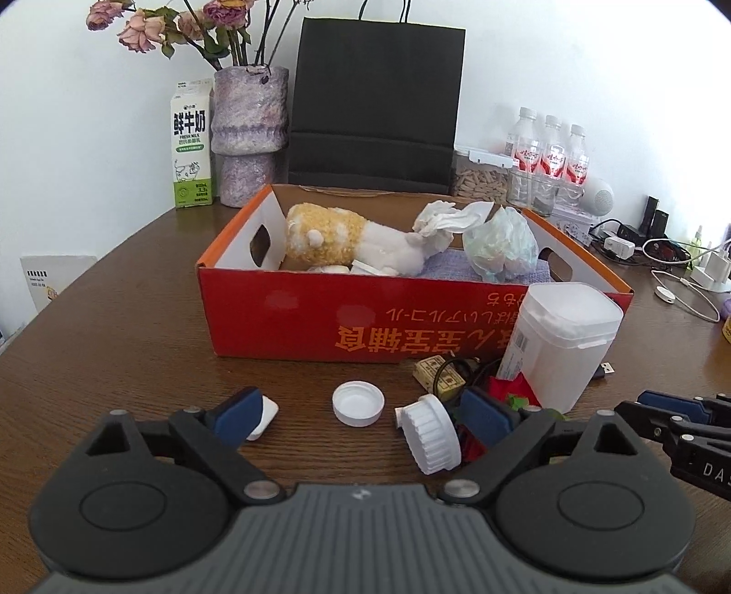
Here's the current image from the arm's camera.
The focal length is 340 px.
| the black bag @ (374, 100) z distance from camera | 0.450 meters. |
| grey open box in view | No. |
| front-most of the red cardboard box @ (292, 319), the point at (553, 273) | The red cardboard box @ (292, 319). |
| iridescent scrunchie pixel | No iridescent scrunchie in view. |
| greater camera distance (the point at (636, 273), the ribbed white lid @ (432, 434)) | The point at (636, 273). |
